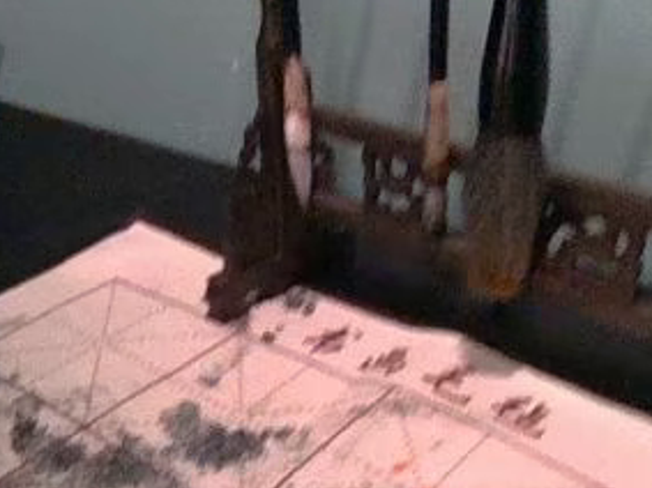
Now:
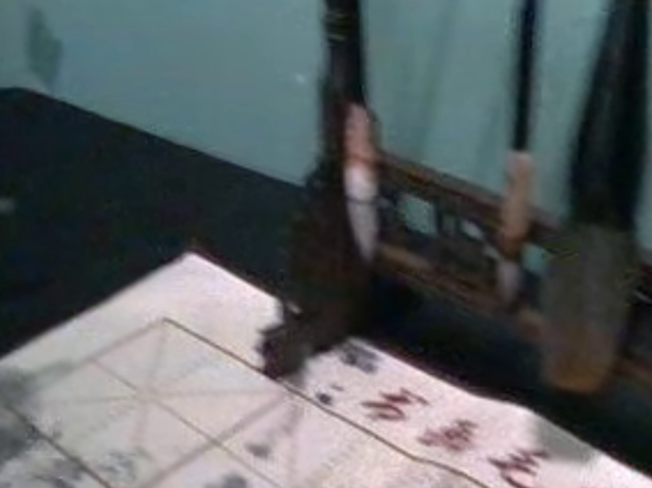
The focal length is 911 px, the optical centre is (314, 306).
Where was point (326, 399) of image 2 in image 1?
[269, 337]
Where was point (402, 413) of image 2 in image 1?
[340, 344]
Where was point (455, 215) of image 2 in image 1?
[381, 157]
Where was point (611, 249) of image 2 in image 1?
[522, 160]
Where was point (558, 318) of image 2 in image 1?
[479, 229]
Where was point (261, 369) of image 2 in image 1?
[208, 315]
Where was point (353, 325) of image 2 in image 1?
[294, 275]
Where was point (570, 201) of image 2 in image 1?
[482, 127]
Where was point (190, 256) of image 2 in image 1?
[135, 225]
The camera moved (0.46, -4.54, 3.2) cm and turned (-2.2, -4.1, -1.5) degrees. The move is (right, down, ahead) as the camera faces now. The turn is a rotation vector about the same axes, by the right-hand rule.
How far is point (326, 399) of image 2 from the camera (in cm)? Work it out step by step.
Match in image 1: (269, 337)
Lens distortion: small
Without the rotation = (269, 337) rotated by (2.2, 4.1, 1.5) degrees = (334, 302)
Parallax in y = 302 - 399 = -97 px
Pixels from centre = 302 - 306 = -4 px
Depth = (focal length * move down - pixels from centre * move ahead) / parallax = (911 * (-4.54) - (-4) * 3.2) / (-97) = (-4135.94 - (-12.8)) / (-97) = -4123.14 / (-97) = 42.5 cm
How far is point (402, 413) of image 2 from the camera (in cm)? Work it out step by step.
Match in image 1: (340, 344)
Lens distortion: small
Without the rotation = (340, 344) rotated by (2.2, 4.1, 1.5) degrees = (405, 311)
Parallax in y = 311 - 413 = -102 px
Pixels from centre = 311 - 306 = 5 px
Depth = (focal length * move down - pixels from centre * move ahead) / parallax = (911 * (-4.54) - 5 * 3.2) / (-102) = (-4135.94 - 16) / (-102) = -4151.94 / (-102) = 40.7 cm
